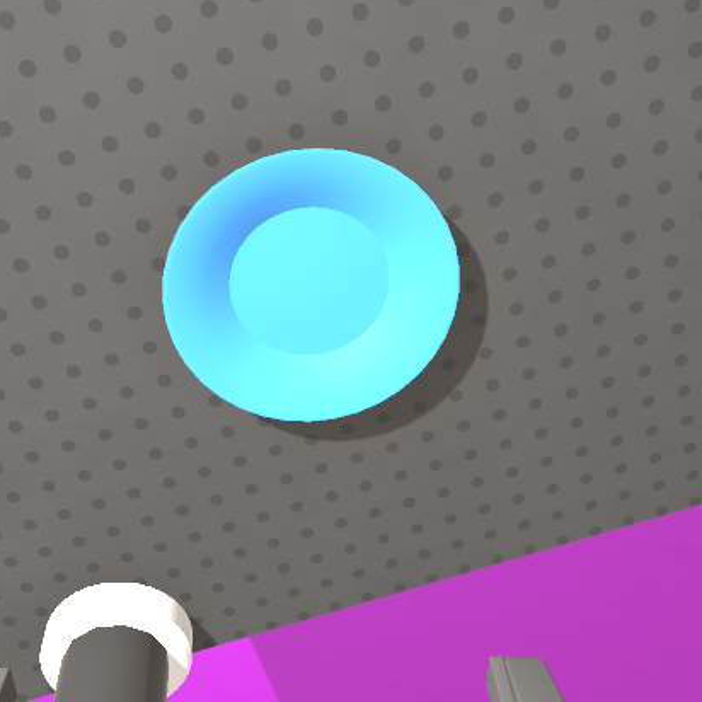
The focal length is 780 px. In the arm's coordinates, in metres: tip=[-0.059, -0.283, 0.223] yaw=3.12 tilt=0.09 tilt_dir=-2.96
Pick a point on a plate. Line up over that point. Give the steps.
Plate: at (310, 285)
Where the gripper would land: (229, 162)
Offset right in the image ≈ 0.036 m
Offset up in the image ≈ -0.064 m
Image right, in the arm's axes = (cos(yaw), sin(yaw)) = (cos(3.12), sin(3.12)) = (-1.000, 0.022)
Image up, in the arm's axes = (-sin(yaw), cos(yaw)) = (-0.022, -1.000)
Move = offset right · image right + offset up · image up = 0.036 · (-1.000, 0.022) + (-0.064) · (-0.022, -1.000) = (-0.035, 0.065) m
Target = tip + move = (-0.059, -0.283) + (-0.035, 0.065) = (-0.094, -0.218) m
Length of the move = √((-0.035)² + 0.065²) = 0.074 m
Lined up before moving (within 0.02 m)? 0.074 ≥ 0.02, so no
